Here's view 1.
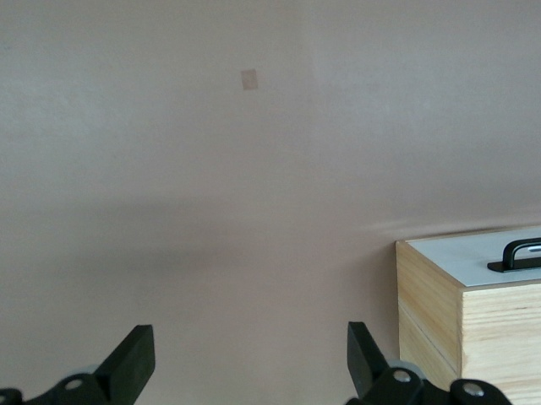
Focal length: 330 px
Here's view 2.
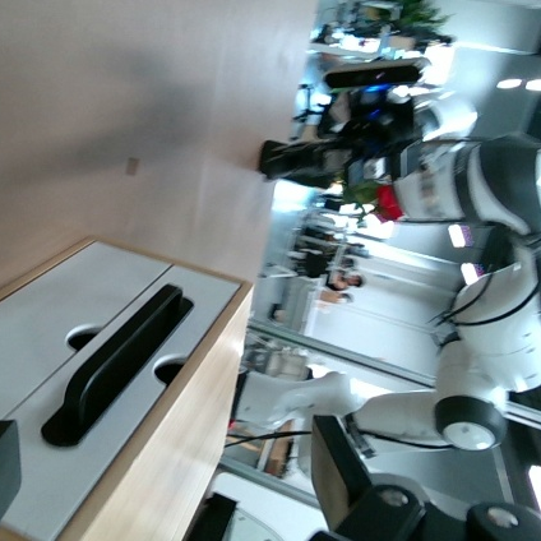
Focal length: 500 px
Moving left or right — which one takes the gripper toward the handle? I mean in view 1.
right
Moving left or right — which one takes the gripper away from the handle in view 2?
right
